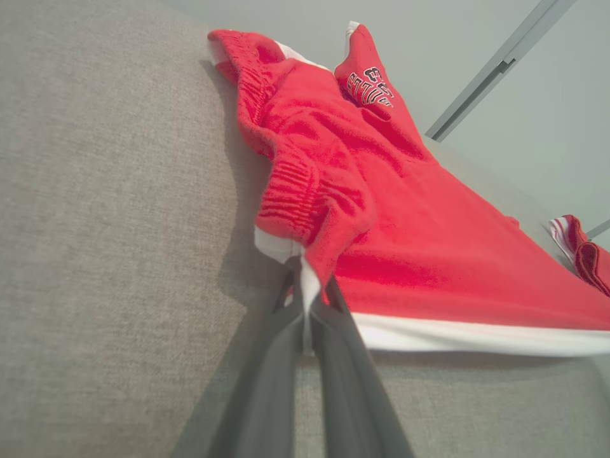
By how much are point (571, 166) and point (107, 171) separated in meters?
1.268

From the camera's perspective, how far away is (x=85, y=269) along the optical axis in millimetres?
104

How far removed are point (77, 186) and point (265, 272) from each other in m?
0.081

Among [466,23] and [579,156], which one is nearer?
[466,23]

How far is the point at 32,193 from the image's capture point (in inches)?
4.33

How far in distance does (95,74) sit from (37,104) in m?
0.041

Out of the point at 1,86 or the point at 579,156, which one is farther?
the point at 579,156

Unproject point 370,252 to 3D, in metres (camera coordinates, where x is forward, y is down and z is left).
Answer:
(0.148, 0.011, -0.032)

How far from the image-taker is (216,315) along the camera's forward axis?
11.7cm

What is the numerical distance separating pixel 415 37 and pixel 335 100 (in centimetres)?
57.5

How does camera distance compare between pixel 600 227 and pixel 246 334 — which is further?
pixel 600 227

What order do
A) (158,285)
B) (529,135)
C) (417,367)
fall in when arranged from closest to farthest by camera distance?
(158,285) < (417,367) < (529,135)

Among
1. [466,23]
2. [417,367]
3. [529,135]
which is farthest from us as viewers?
[529,135]

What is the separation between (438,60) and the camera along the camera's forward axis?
2.317 ft

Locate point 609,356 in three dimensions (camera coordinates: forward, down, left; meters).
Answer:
(0.276, 0.123, -0.295)

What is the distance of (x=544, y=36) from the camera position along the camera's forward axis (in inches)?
26.94

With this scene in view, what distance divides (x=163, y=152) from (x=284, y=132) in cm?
6.7

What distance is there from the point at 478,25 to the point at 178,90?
74.0cm

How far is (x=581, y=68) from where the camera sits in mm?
738

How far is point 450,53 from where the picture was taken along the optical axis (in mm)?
695

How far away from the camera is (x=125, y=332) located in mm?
99

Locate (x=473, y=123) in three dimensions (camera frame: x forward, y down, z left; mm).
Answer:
(834, -287, -456)

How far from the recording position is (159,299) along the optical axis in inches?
4.34
